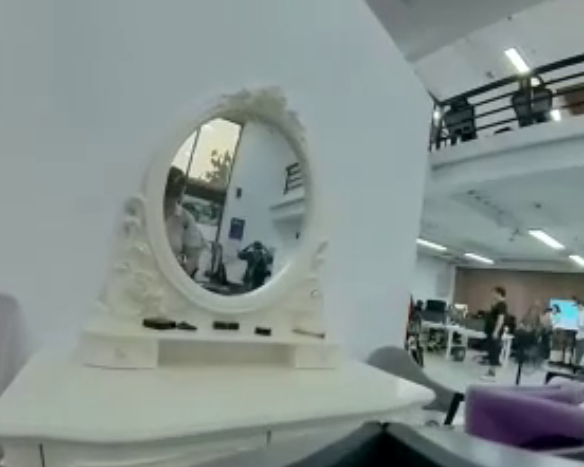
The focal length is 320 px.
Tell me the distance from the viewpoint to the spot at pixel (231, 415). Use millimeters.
541 millimeters
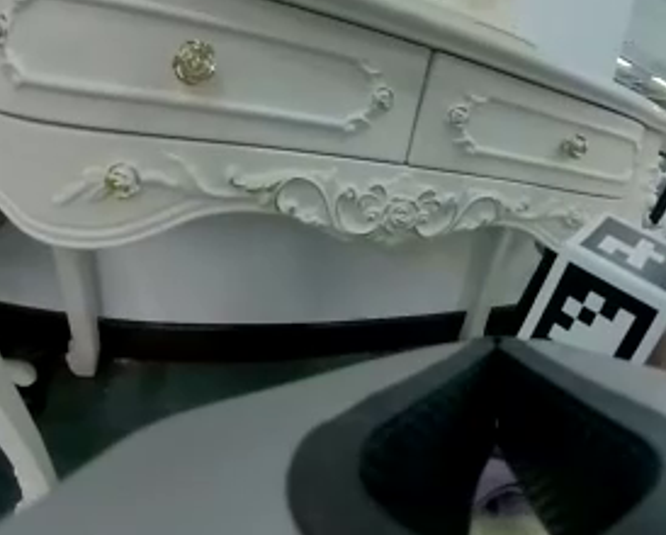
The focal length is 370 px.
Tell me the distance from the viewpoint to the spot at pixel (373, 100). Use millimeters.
311 millimeters
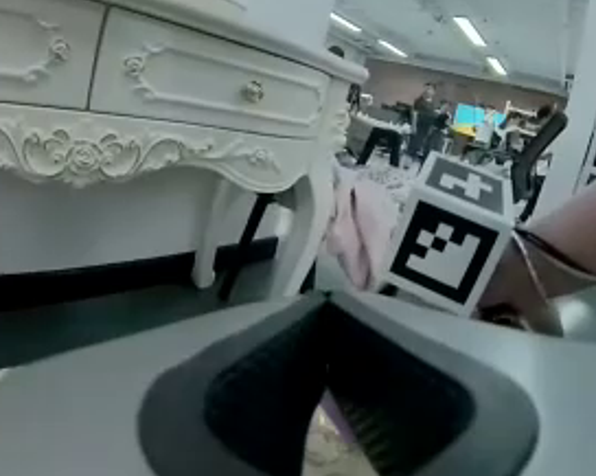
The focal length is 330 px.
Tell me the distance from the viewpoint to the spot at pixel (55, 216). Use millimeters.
717 millimeters
